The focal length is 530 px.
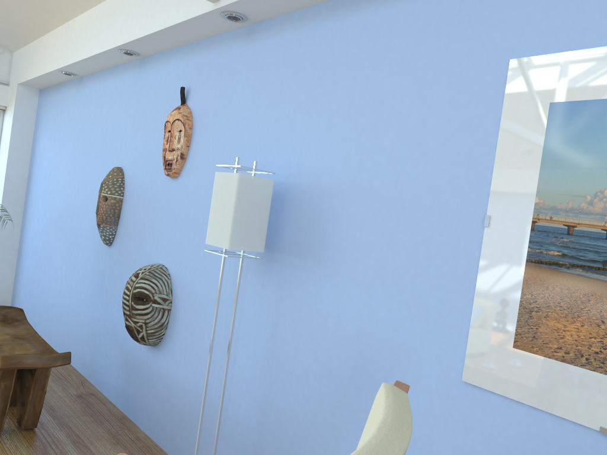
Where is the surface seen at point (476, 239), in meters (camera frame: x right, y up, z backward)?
(0.51, -0.03, -1.54)

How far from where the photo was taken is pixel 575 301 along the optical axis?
1.32m

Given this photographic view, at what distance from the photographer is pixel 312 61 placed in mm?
2168

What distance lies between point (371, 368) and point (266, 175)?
38.5 inches

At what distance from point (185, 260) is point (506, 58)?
1865mm

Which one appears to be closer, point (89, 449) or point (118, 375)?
point (89, 449)

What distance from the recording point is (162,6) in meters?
2.81

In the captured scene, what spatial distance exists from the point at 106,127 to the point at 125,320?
159 centimetres

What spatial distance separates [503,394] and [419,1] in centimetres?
128

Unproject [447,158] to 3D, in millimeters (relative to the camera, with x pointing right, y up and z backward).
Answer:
(450, 216, -1641)

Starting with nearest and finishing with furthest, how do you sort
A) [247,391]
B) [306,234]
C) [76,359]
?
1. [306,234]
2. [247,391]
3. [76,359]

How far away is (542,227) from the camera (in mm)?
1395

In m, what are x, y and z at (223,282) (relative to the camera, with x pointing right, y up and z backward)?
(-0.38, -0.26, -2.50)

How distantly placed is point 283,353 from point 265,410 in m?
0.27

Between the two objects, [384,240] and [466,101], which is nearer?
[466,101]

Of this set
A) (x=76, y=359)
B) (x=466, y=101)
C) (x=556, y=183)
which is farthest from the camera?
(x=76, y=359)

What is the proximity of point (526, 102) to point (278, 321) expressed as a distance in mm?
1252

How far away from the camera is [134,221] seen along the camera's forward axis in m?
3.29

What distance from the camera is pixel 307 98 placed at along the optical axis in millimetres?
2166

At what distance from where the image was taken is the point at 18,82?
5.06 m

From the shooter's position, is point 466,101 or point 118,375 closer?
point 466,101

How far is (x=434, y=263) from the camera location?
164 cm

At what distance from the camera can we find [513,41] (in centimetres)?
151
